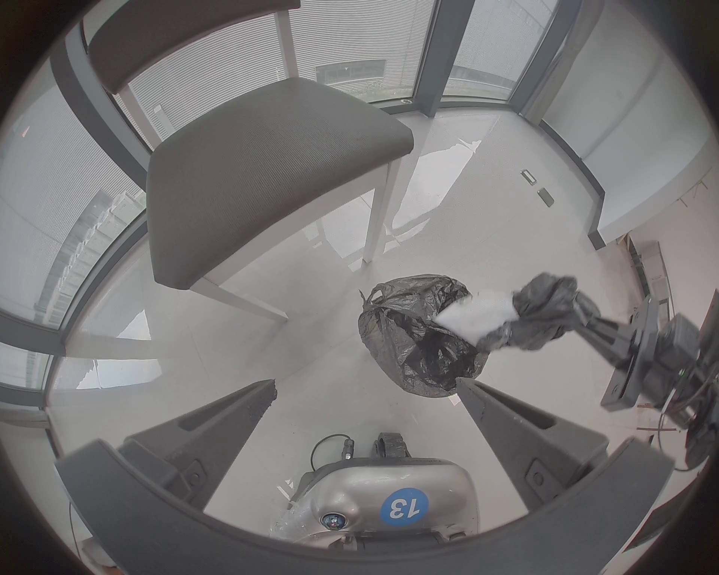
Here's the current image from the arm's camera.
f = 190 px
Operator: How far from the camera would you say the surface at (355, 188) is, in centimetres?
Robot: Roughly 26.4cm from the viewpoint.
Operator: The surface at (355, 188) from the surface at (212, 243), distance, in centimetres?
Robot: I'd say 20.1cm.
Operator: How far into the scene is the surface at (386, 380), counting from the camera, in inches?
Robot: Looks like 21.5in.
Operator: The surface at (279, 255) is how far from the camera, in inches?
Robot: The depth is 24.8in.
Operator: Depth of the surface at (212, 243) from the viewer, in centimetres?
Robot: 16.0cm or so.
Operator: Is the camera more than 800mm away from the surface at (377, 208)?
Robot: No
